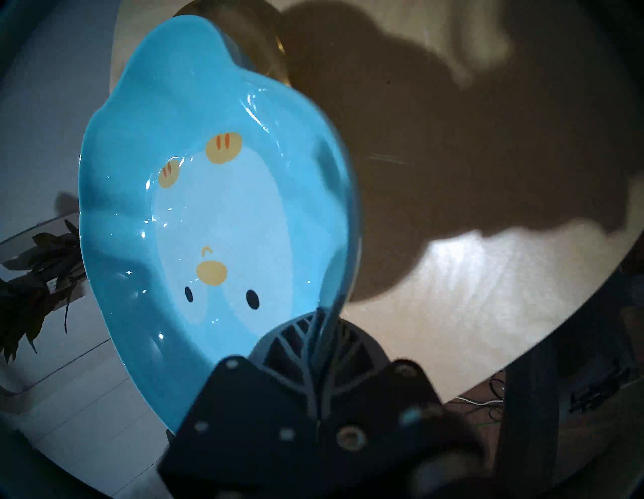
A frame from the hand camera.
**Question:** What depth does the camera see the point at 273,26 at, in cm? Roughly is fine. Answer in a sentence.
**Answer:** Measured from the camera, the point at 273,26 is 14 centimetres away.

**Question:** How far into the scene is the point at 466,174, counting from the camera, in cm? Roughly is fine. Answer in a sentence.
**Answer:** In this image, the depth of the point at 466,174 is roughly 12 centimetres.

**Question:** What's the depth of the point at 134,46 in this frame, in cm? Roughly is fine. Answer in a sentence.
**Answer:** Seen from the camera, the point at 134,46 lies at a depth of 23 centimetres.

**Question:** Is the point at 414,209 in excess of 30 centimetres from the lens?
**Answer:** No.

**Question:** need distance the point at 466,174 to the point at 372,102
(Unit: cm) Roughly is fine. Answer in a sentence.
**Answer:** The distance from the point at 466,174 to the point at 372,102 is 6 centimetres.

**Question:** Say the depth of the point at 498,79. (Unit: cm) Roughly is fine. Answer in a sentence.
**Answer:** The distance between the lens and the point at 498,79 is 9 centimetres.

